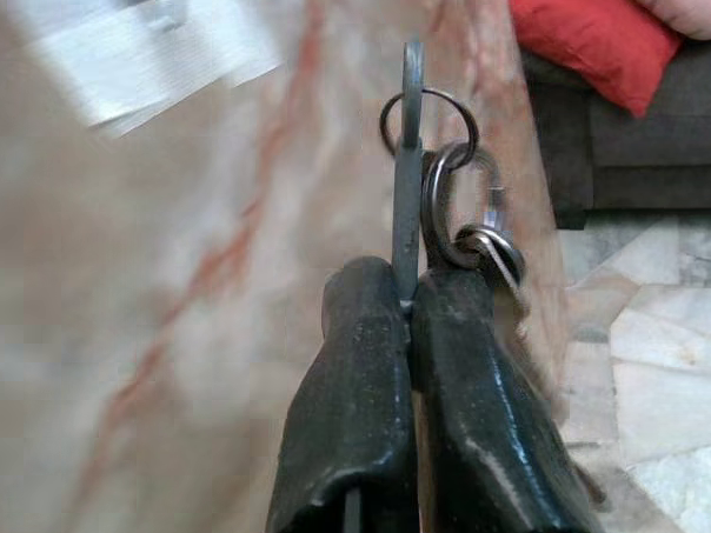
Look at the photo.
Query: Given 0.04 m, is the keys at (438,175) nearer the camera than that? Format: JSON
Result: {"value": false}
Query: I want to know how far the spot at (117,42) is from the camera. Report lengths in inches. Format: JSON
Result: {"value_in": 6.3}
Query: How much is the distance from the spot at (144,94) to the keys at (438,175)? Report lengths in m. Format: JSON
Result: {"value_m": 0.122}
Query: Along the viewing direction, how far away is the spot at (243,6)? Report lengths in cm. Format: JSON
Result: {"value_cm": 20.5}
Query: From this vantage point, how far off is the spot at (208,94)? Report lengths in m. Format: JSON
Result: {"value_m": 0.189}
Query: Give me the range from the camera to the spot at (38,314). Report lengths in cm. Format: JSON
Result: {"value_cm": 13.9}
